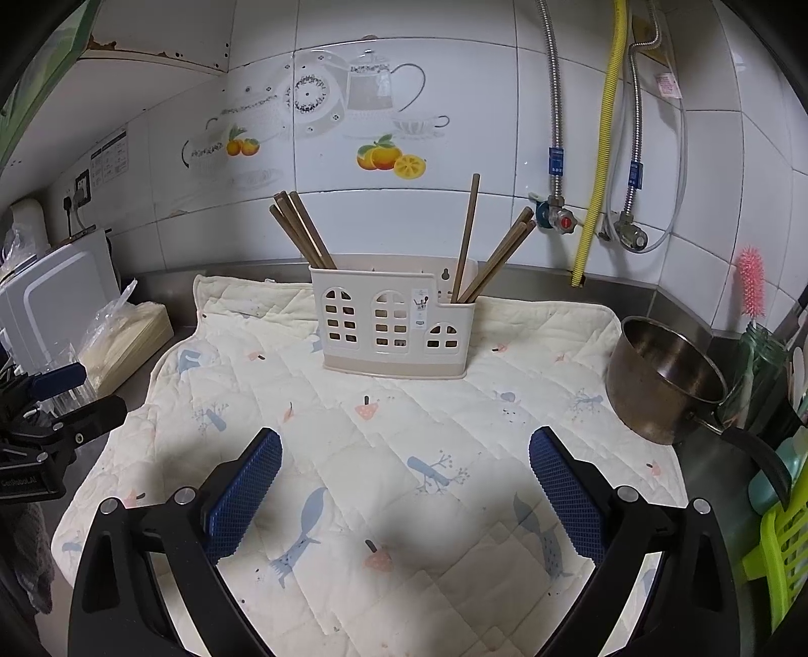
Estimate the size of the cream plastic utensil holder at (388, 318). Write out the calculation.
Real size ≈ 18.8 cm
Edges: (317, 315), (472, 318)
Size in the image = √((472 − 317)² + (318 − 315)²) = 155 px
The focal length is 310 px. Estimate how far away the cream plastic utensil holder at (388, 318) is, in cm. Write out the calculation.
Depth = focal length × real size / size in the image = 310 × 18.8 / 155 = 37.6 cm
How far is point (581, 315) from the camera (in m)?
0.45
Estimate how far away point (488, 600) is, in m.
0.17
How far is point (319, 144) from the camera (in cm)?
38.2
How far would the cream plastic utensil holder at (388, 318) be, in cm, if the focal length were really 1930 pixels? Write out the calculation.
Depth = focal length × real size / size in the image = 1930 × 18.8 / 155 = 234.1 cm
